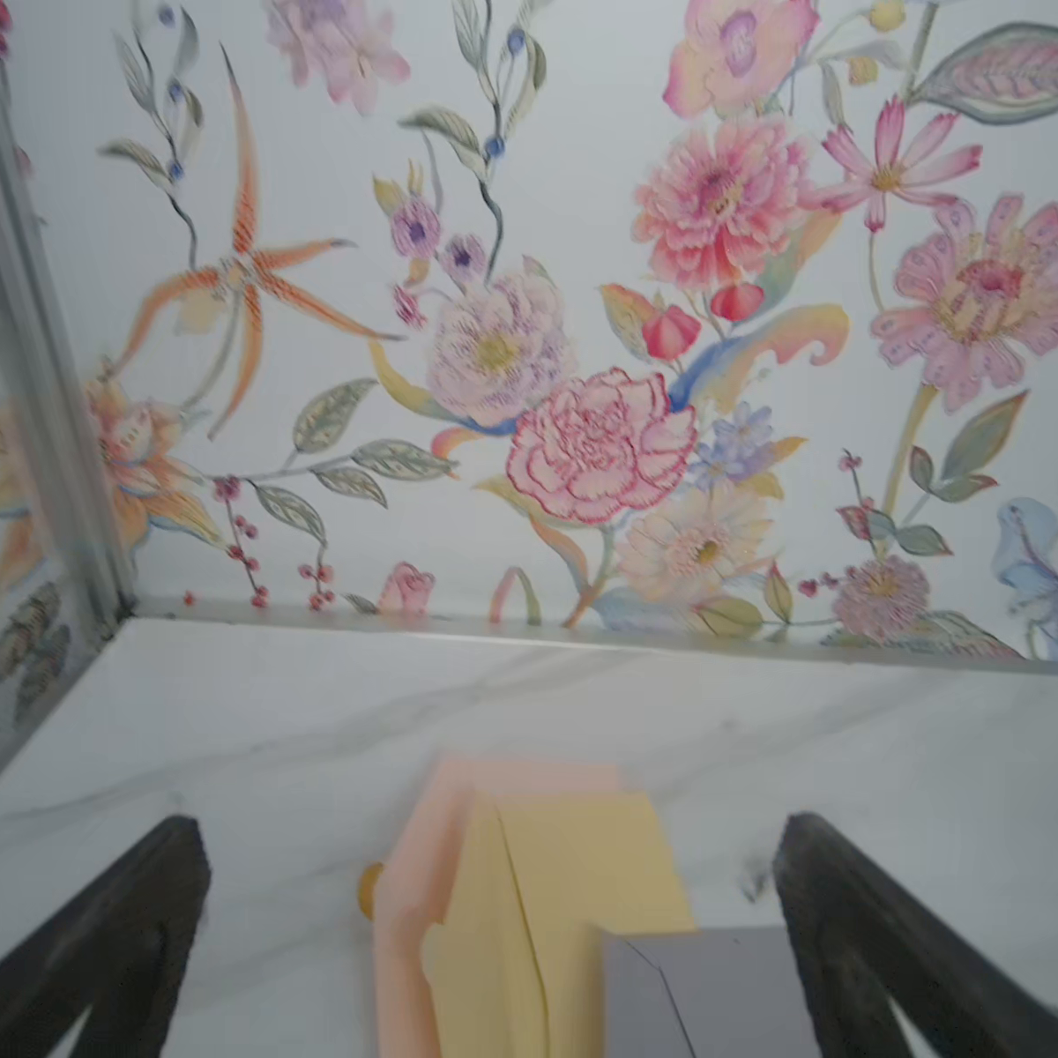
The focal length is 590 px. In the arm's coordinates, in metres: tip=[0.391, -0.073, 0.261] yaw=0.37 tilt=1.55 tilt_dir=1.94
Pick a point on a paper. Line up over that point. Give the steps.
Paper: pixel (412, 890)
Going straight down, the gripper lands: below the image
Offset right in the image ≈ -0.028 m
Offset up in the image ≈ 0.126 m
Image right, in the arm's axes = (cos(yaw), sin(yaw)) = (cos(0.37), sin(0.37)) = (0.932, 0.362)
Image up, in the arm's axes = (-sin(yaw), cos(yaw)) = (-0.362, 0.932)
Move = offset right × image right + offset up × image up = -0.028 × (0.932, 0.362) + 0.126 × (-0.362, 0.932) = (-0.072, 0.107) m
Goal = tip + move = (0.391, -0.073) + (-0.072, 0.107) = (0.319, 0.034) m
Distance to move = √((-0.072)² + 0.107²) = 0.129 m
Lined up before the move (within 0.02 m)? 0.129 ≥ 0.02, so no
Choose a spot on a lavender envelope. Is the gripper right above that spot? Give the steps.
Lavender envelope: pixel (700, 994)
Going straight down, the gripper lands: below the image
Offset right in the image ≈ 0.123 m
Offset up in the image ≈ 0.102 m
Image right, in the arm's axes = (cos(yaw), sin(yaw)) = (cos(0.37), sin(0.37)) = (0.932, 0.362)
Image up, in the arm's axes = (-sin(yaw), cos(yaw)) = (-0.362, 0.932)
Move = offset right × image right + offset up × image up = 0.123 × (0.932, 0.362) + 0.102 × (-0.362, 0.932) = (0.078, 0.140) m
Goal = tip + move = (0.391, -0.073) + (0.078, 0.140) = (0.469, 0.067) m
Distance to move = √(0.078² + 0.140²) = 0.160 m
Lined up (within 0.02 m)? 0.160 ≥ 0.02, so no
